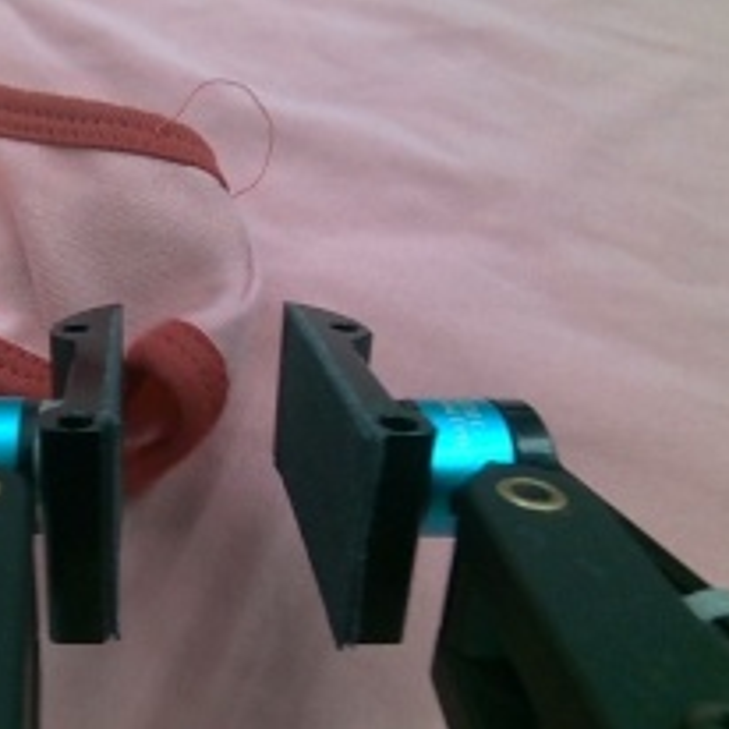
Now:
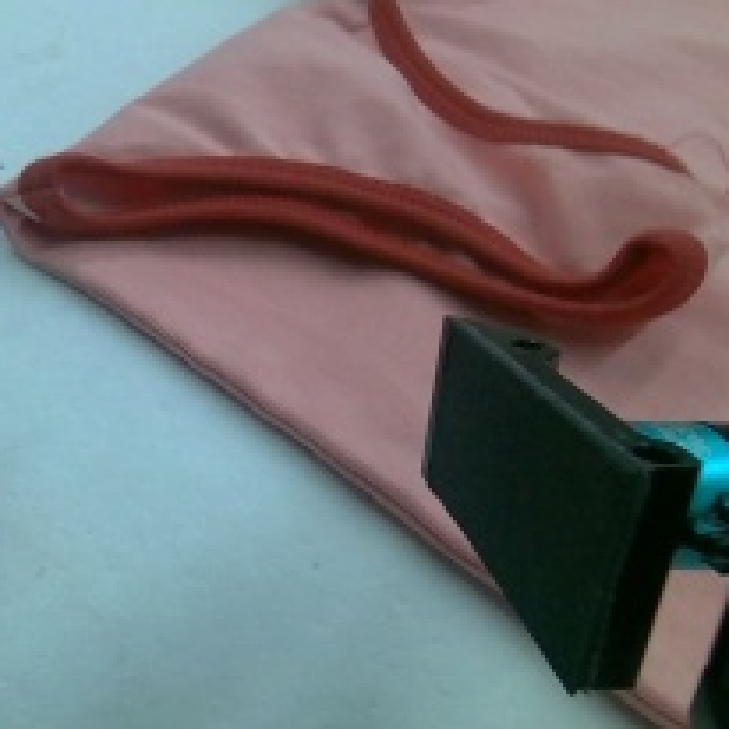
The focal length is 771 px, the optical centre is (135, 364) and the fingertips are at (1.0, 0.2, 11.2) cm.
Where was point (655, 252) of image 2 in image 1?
[149, 378]
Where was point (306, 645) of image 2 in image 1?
out of view
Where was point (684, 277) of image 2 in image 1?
[197, 402]
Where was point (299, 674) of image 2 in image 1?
out of view
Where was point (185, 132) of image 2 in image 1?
out of view
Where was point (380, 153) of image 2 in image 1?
out of view
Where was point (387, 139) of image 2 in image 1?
out of view
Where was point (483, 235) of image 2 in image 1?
out of view
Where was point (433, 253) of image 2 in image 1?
out of view
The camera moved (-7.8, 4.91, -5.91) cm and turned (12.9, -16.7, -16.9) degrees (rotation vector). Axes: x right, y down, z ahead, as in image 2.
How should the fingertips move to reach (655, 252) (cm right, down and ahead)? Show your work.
In image 1: (149, 378)
Lens distortion: small
Corrected for the turn = (149, 378) rotated by (-12.9, 16.7, 16.9) degrees = (351, 598)
Parallax in y = 598 − 252 = 346 px
Pixels from centre = 598 − 364 = 234 px
Depth = (focal length × move down − pixels from centre × move ahead) ÷ parallax = (771 × 4.91 − 234 × (-5.91)) ÷ 346 = (3785.61 − (-1382.94)) ÷ 346 = 5168.55 ÷ 346 = 14.9 cm
Right of the camera ≈ 10.2 cm
Down from the camera ≈ -2.2 cm
Offset = (right, down, depth) − fingertips = (10.2, -2.2, 14.9) − (1.0, 0.2, 11.2) = (9.2, -2.4, 3.7) cm
Would closing now pinch that exact spot? no
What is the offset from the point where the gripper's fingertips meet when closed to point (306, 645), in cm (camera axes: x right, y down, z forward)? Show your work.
In image 1: out of view, so can't triangulate
Estimated depth ≈ 12.4 cm
Right of the camera = (x − centre x) × depth ÷ focal length = (306 − 135) × 12.4 ÷ 771 = 2.8 cm
Down from the camera = (y − centre y) × depth ÷ focal length = (645 − 364) × 12.4 ÷ 771 = 4.5 cm
Offset = (right, down, depth) − fingertips = (2.8, 4.5, 12.4) − (1.0, 0.2, 11.2) = (1.8, 4.3, 1.2) cm
Would closing now pinch that exact spot? no
